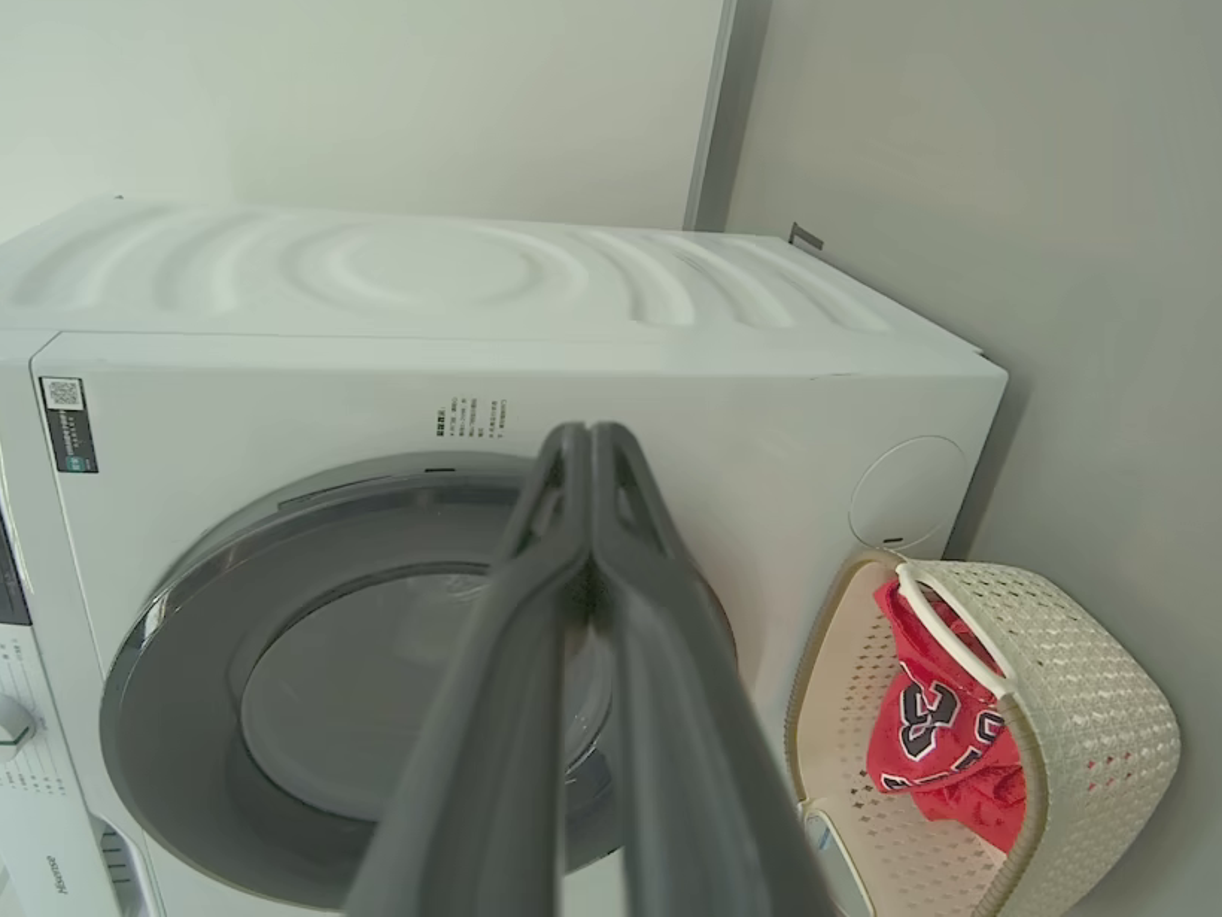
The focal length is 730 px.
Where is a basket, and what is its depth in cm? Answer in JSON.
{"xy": [912, 867], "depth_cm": 54.4}
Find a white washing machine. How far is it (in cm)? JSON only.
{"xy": [203, 412], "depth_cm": 45.4}
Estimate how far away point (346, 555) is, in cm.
49.5
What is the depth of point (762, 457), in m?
0.505
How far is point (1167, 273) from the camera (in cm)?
44.6
